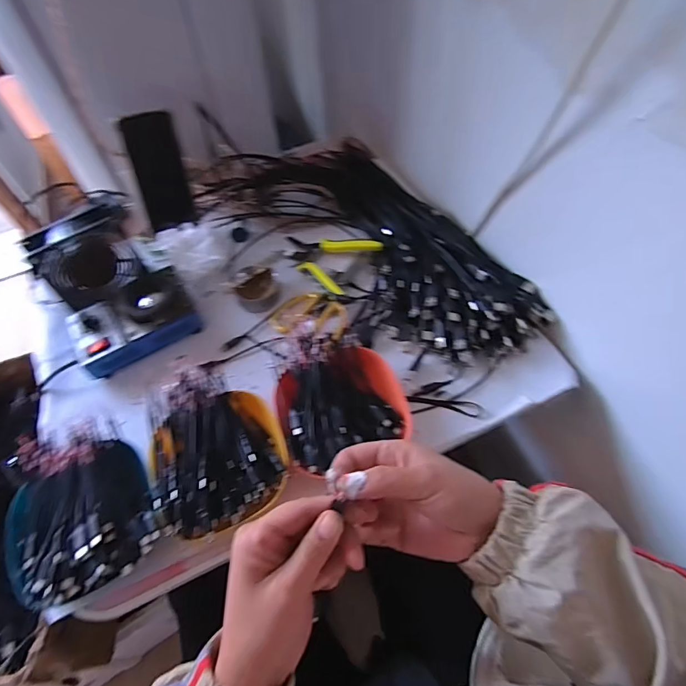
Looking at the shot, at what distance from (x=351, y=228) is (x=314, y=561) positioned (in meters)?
0.468

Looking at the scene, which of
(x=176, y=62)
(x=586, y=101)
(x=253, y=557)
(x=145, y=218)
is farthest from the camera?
(x=145, y=218)

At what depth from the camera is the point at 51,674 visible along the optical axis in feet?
1.677

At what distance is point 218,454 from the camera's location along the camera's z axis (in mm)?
442

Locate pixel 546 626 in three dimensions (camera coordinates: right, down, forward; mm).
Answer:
(128, 178, 286)

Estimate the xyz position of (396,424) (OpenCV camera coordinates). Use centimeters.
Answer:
(5.7, 8.7, 47.7)

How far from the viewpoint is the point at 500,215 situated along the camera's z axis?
547 millimetres

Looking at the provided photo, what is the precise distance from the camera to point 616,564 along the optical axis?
29.1cm

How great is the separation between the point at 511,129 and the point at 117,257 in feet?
1.694

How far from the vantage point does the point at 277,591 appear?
276 mm

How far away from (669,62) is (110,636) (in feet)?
2.886

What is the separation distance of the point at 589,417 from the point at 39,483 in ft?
2.020

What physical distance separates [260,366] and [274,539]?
0.904 feet

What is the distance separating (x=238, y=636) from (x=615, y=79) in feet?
1.568

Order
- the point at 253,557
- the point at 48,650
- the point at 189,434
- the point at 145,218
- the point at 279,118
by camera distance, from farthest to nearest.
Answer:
1. the point at 279,118
2. the point at 145,218
3. the point at 48,650
4. the point at 189,434
5. the point at 253,557

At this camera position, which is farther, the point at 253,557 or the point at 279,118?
the point at 279,118

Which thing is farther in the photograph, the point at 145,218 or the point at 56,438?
the point at 145,218

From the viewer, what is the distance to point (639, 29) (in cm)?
30.5

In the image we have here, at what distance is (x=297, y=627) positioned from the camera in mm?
282

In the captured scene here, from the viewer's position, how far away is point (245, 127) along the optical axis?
0.742 metres

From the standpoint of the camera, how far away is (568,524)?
291 mm

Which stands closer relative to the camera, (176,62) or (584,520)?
(584,520)

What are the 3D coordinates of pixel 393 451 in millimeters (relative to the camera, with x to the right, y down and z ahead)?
(38, 82, 338)
